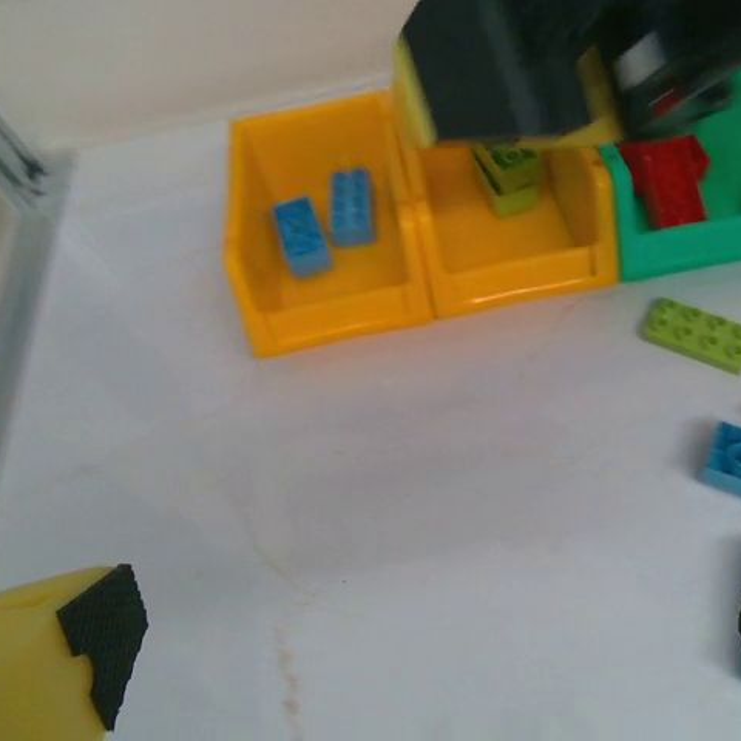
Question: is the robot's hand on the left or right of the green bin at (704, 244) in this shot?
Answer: Left

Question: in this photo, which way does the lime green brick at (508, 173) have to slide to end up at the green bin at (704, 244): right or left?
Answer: Right

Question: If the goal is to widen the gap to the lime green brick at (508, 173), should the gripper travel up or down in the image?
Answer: Down

